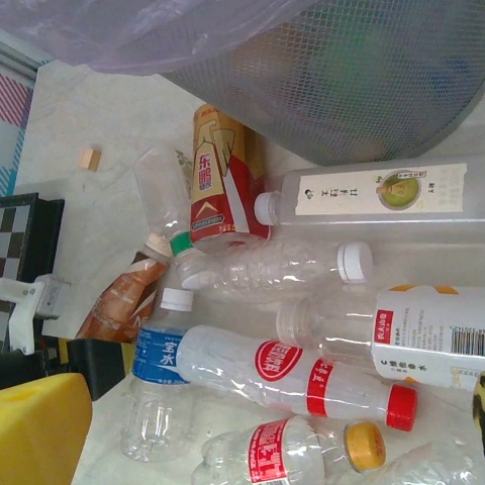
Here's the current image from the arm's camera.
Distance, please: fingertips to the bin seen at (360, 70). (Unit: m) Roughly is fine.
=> 0.18
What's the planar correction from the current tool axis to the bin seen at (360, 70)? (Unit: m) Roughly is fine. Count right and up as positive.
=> (0.04, 0.06)
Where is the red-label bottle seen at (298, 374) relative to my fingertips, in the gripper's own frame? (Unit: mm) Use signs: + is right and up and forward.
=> (17, -153, 162)
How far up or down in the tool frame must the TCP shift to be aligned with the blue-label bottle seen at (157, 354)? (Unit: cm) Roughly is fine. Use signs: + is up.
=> -18
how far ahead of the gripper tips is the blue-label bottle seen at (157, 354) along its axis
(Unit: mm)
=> 218
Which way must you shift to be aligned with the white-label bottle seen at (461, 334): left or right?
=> right
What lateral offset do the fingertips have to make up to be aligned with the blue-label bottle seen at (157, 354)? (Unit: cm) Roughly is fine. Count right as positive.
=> -11
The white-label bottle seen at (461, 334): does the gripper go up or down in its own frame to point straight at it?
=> down
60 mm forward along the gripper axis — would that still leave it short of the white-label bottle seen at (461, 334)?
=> yes
